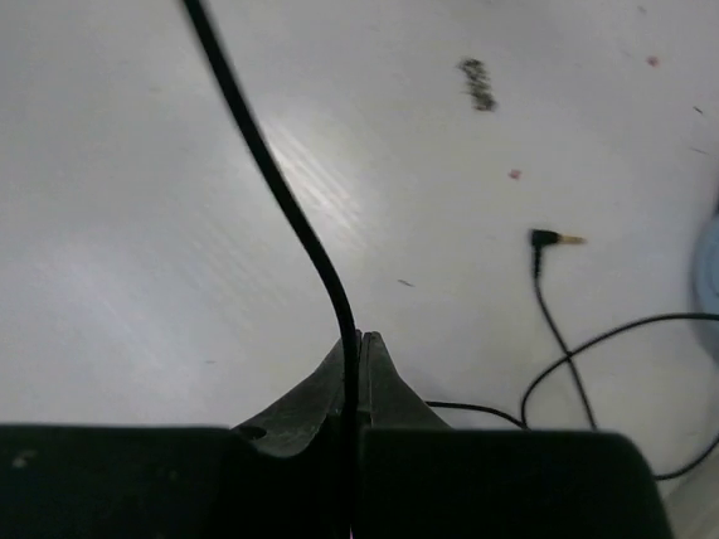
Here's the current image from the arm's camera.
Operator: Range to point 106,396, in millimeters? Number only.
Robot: 255
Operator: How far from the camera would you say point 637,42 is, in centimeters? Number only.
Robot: 24.4
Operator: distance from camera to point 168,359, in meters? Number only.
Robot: 0.254
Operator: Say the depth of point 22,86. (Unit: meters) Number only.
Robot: 0.263
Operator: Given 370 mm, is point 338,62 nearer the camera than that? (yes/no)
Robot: Yes
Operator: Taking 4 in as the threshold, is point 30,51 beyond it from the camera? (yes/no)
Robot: Yes
